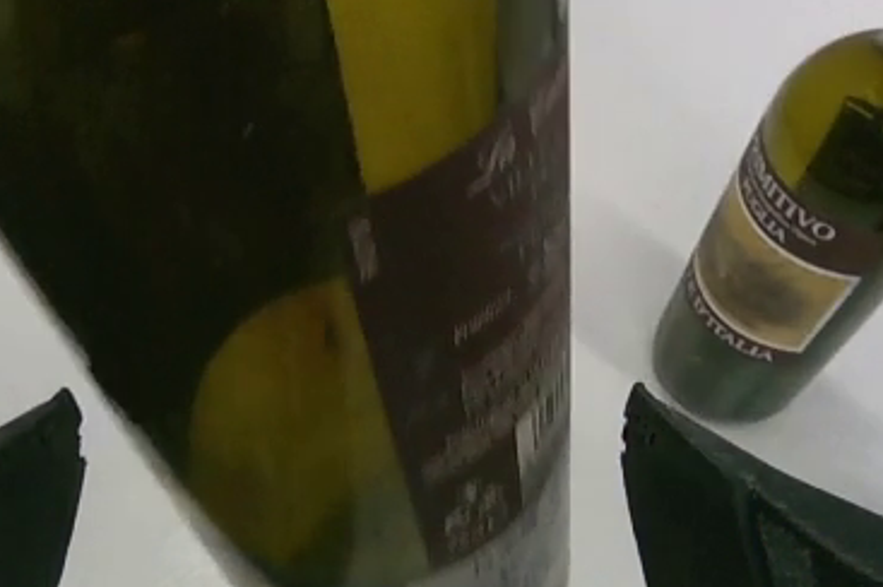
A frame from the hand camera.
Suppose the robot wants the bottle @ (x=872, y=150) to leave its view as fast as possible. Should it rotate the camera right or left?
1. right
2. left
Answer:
2
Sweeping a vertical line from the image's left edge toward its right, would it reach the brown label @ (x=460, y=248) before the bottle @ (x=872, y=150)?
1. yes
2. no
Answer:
1
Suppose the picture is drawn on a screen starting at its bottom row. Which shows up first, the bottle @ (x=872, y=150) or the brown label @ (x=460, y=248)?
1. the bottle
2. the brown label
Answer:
2
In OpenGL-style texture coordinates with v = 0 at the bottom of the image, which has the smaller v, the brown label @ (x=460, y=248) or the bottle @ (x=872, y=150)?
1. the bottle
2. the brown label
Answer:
2
